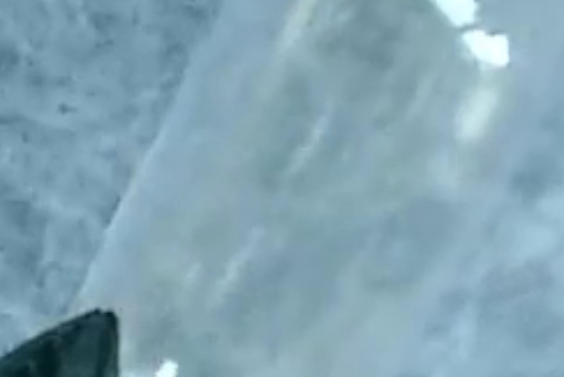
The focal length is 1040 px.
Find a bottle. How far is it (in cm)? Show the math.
Position in the image: (320, 172)
Edges: (172, 109), (450, 260)
Apparent span = √((450 - 172)² + (260 - 109)²) = 316 px
True span ≈ 4.6 cm
Depth = focal length × true span / apparent span = 1040 × 4.6 / 316 = 15.1 cm
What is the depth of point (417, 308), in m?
0.154
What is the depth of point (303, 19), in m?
0.146
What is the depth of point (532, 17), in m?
0.146
